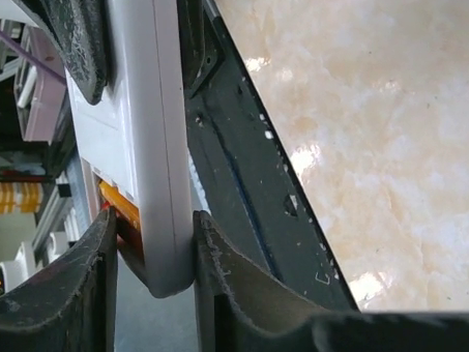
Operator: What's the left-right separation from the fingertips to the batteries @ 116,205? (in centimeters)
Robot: left by 1.2 cm
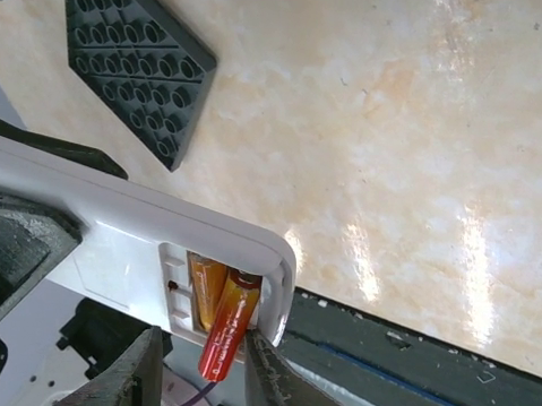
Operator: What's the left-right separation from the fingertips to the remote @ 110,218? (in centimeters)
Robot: left by 2.5 cm
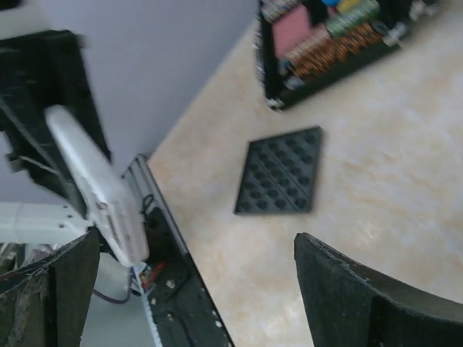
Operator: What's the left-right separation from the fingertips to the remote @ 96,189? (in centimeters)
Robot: left by 5.0 cm
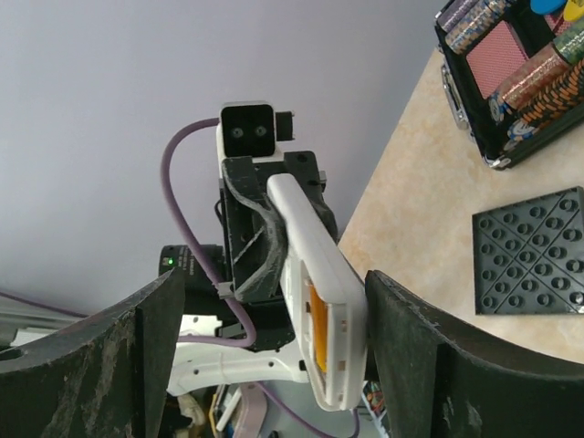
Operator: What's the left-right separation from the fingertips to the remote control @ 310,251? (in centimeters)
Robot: right by 1.4 cm
